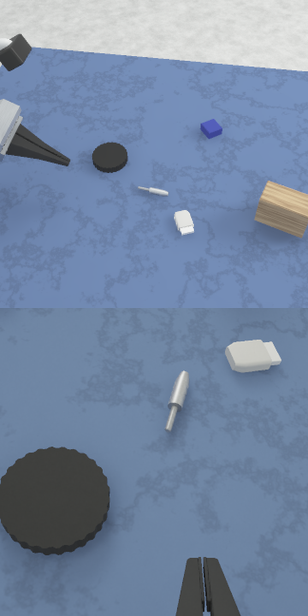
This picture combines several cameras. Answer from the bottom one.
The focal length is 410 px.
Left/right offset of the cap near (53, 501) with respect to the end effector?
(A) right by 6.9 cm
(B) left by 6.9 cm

B

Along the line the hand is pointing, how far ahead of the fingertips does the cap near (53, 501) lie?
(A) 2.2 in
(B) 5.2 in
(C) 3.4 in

A

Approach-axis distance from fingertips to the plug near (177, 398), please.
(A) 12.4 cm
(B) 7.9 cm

A

